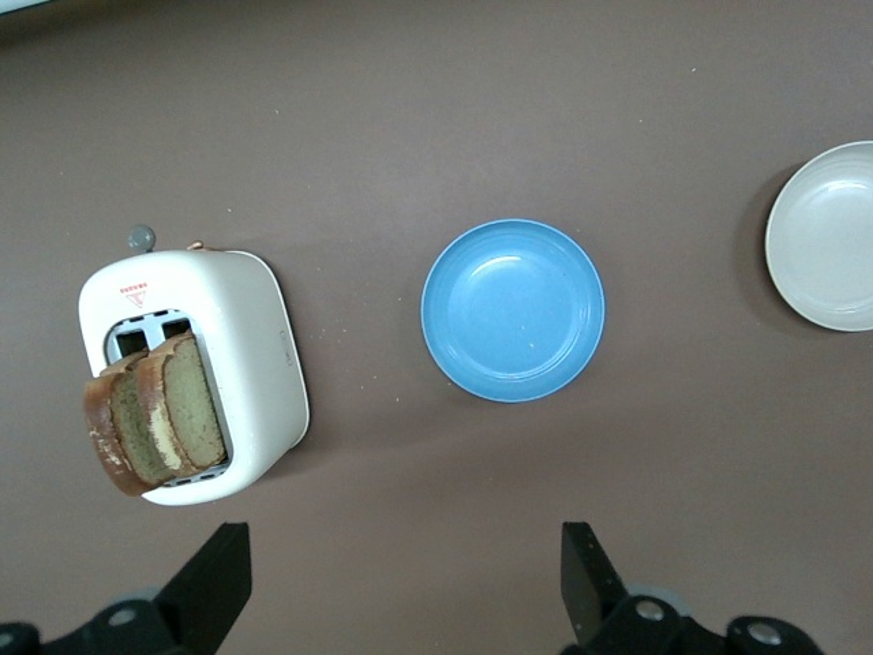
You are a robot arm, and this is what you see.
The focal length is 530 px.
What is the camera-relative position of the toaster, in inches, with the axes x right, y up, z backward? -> (-7.5, 1.3, -17.9)
